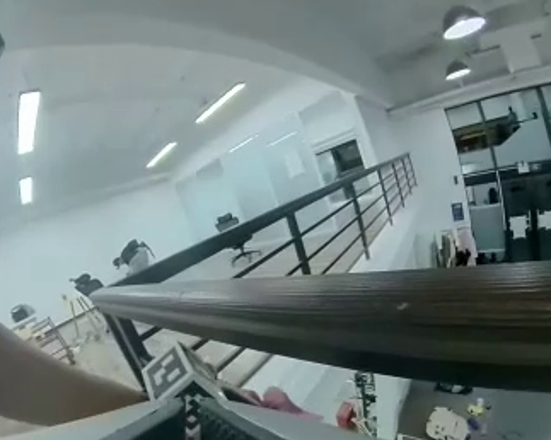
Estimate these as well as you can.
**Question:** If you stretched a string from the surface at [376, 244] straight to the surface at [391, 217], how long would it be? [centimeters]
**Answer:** Approx. 95.3 cm.

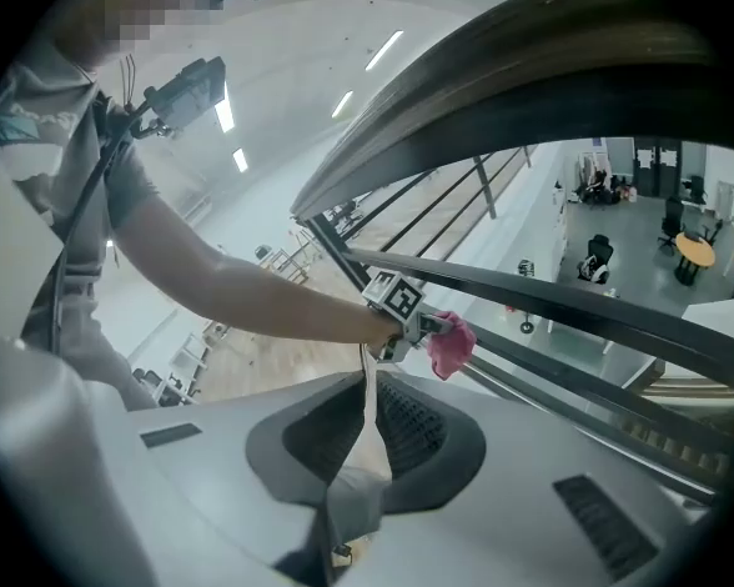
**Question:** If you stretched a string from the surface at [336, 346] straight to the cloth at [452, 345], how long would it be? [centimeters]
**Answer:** Approx. 142.0 cm.

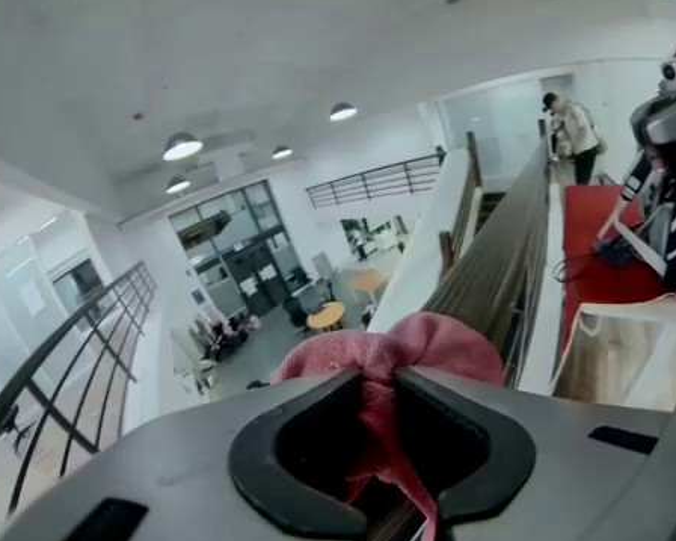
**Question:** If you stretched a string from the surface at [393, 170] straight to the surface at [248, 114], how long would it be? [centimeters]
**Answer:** Approx. 401.1 cm.

